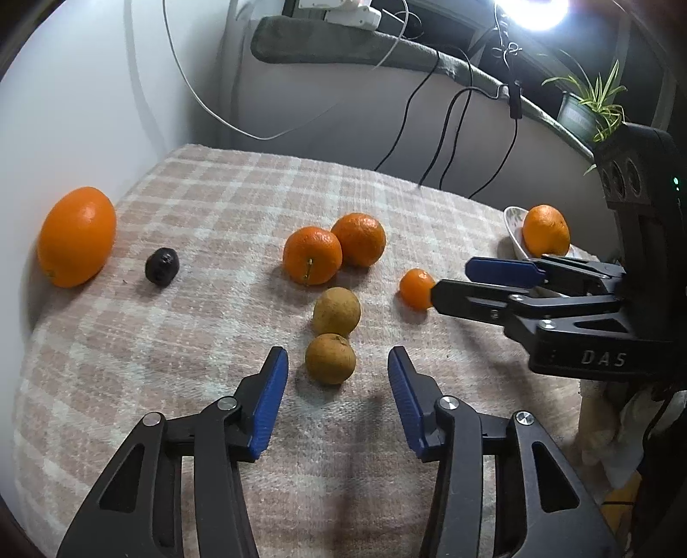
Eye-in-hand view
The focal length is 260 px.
Query: Hey, how wide's the small brown fruit at <330, 357>?
Result: 23 mm
Query: Which object, the small dark fruit at <163, 264> or the small brown fruit at <330, 357>, has more distance to the camera?
Result: the small dark fruit
